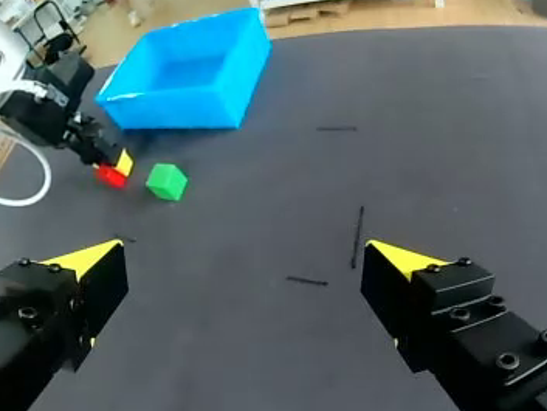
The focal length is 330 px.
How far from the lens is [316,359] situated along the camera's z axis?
0.239m

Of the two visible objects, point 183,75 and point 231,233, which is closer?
point 231,233

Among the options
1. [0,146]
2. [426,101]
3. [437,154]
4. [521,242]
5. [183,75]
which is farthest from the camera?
[0,146]

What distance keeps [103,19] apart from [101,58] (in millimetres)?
1266

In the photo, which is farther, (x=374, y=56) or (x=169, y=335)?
(x=374, y=56)

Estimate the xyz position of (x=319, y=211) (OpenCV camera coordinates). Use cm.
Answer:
(4.2, 0.6, 30.2)

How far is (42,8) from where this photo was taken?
265.1 centimetres

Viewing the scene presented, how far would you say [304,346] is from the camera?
24.7 cm

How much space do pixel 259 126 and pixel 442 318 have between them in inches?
13.35

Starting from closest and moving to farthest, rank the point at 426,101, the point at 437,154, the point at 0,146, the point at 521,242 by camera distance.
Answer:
the point at 521,242
the point at 437,154
the point at 426,101
the point at 0,146

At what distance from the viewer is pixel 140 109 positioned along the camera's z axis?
1.309 feet

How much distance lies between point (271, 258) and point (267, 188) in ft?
0.249

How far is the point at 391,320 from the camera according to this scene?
95 mm

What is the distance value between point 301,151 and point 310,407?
24.8 centimetres

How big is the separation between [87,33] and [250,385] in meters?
4.100

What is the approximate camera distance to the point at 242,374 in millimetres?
249

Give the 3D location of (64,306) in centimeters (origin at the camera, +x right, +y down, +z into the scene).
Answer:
(-5.2, 2.9, 6.9)

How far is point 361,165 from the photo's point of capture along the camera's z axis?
30.8 cm

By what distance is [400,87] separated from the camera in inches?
13.17

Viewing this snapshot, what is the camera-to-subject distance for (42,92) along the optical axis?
25.4 centimetres

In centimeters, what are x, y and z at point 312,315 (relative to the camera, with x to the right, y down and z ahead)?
(3.2, 9.1, 25.8)

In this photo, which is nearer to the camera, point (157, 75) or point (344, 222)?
point (344, 222)

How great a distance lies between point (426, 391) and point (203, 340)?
0.189 m
